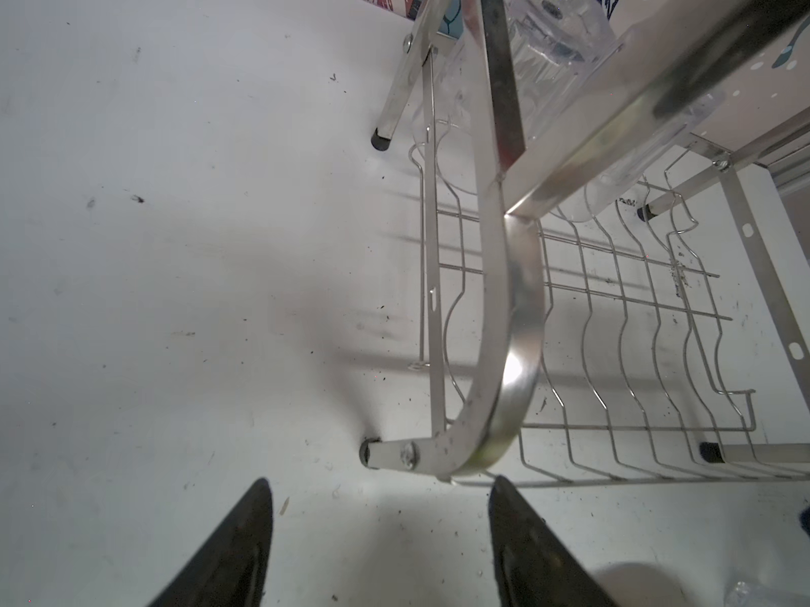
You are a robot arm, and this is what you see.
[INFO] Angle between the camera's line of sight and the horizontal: 60 degrees
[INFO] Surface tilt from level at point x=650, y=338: 0 degrees
